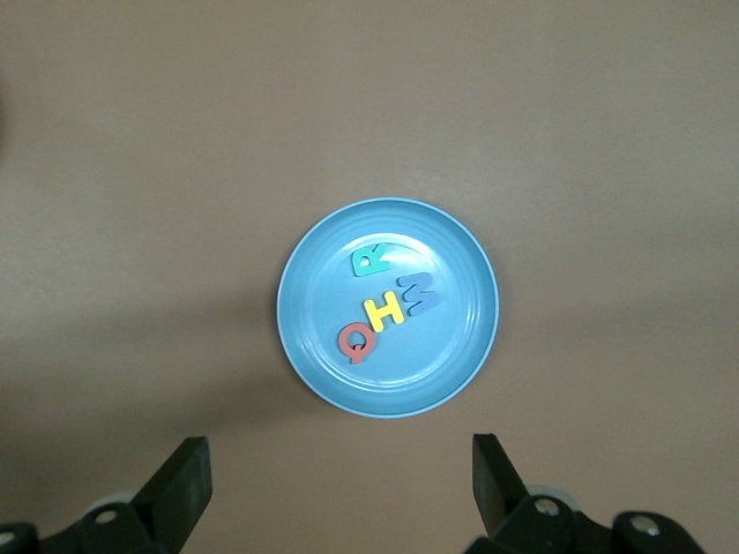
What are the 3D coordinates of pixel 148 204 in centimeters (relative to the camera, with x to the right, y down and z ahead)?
(-20.4, -6.8, 40.5)

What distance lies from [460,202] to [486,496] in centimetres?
32.6

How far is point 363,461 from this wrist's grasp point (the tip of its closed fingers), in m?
0.290

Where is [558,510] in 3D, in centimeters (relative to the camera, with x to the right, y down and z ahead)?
(4.3, 5.3, 10.1)

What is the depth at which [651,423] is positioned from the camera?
0.445 metres

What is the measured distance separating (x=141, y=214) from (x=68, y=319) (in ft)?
0.386

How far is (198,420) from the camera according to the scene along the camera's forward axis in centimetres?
41.7

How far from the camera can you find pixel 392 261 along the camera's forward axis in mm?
414

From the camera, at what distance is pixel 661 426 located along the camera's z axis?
0.446m

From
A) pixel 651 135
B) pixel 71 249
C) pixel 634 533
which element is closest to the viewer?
pixel 634 533

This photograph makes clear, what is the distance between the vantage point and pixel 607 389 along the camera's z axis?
1.444ft

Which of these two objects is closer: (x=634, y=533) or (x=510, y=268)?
(x=634, y=533)

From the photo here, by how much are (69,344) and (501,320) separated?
40.4cm

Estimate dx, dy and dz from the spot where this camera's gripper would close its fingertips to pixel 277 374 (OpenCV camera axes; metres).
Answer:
(-0.078, 0.030, 0.256)

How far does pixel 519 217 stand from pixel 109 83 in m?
0.395

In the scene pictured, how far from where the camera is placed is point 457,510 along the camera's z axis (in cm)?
43.7

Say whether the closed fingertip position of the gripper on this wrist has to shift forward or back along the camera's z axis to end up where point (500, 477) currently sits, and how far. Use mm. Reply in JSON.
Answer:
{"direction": "back", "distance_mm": 44}

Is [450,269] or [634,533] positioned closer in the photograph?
[634,533]

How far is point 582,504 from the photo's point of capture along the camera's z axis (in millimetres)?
445

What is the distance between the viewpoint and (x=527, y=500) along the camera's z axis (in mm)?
109

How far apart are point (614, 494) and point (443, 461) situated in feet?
0.590

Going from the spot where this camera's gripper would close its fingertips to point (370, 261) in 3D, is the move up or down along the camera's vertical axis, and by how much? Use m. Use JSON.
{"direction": "up", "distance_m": 0.076}

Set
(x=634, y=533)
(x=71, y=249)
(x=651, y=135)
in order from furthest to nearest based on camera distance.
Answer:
(x=651, y=135) > (x=71, y=249) > (x=634, y=533)

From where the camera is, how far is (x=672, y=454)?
1.469 feet

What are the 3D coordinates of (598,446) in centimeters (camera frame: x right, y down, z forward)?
(22.6, 16.7, 44.3)

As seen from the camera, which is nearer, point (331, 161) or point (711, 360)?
point (331, 161)

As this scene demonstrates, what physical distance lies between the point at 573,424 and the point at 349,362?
0.232 metres
